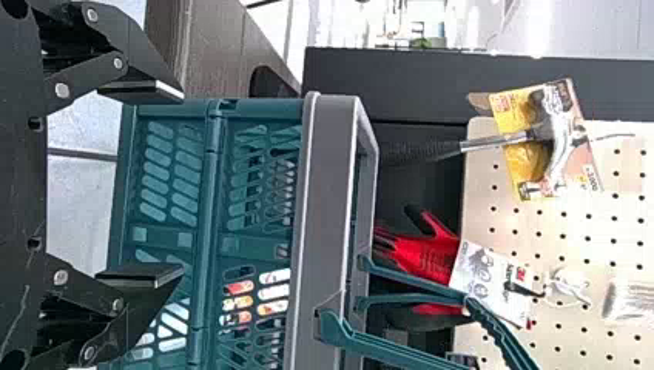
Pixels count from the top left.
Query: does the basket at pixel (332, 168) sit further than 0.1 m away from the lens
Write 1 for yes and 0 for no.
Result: 1
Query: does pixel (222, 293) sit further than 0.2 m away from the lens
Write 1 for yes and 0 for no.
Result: 1
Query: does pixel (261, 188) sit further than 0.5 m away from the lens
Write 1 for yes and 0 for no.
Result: 0
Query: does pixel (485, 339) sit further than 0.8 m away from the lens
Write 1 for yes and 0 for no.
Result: 0
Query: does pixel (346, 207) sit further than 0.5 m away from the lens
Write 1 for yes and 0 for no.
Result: 0
